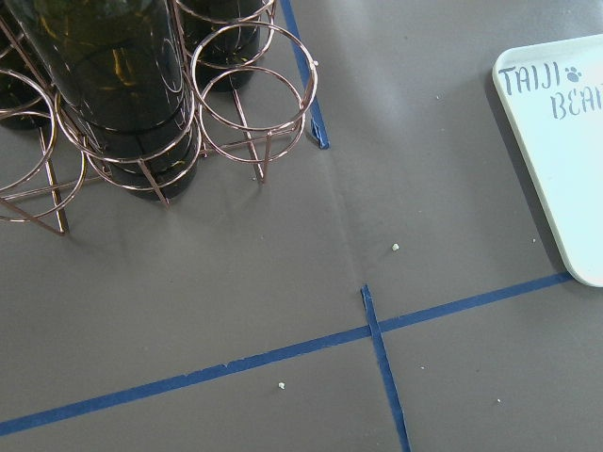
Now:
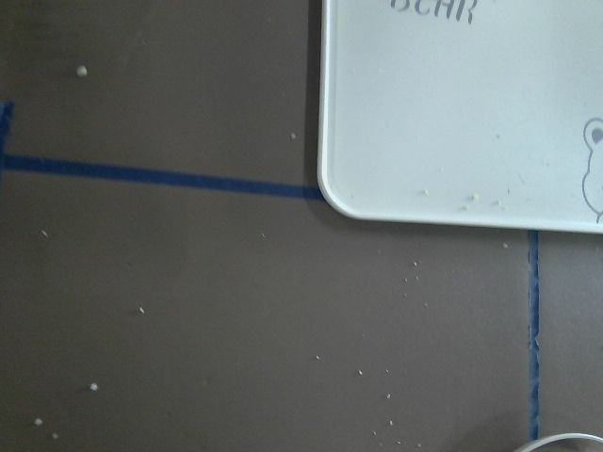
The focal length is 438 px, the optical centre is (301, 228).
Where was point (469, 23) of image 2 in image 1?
out of view
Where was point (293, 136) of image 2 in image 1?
[534, 240]
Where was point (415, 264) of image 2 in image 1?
out of view
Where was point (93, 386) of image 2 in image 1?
out of view
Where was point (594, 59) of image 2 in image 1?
out of view
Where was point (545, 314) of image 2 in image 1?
out of view
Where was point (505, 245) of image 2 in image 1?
out of view
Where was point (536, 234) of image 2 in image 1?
out of view
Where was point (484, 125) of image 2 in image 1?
out of view
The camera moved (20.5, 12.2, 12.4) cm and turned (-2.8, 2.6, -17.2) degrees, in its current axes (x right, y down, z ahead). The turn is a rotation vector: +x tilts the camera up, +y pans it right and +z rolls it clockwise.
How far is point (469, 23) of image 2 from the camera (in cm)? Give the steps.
In image 1: out of view, so can't triangulate
Depth ≈ 37.1 cm
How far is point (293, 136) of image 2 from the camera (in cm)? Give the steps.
In image 1: (534, 240)
Lens distortion: small
Without the rotation = (534, 240) rotated by (2.8, -2.6, 17.2) degrees = (498, 283)
Parallax in x = 498 - 293 = 205 px
Pixels from centre = 498 - 301 = 197 px
Depth = (focal length * move right - pixels from centre * move ahead) / parallax = (438 * 20.5 - 197 * 12.4) / 205 = (8979 - 2442.8) / 205 = 6536.2 / 205 = 31.9 cm
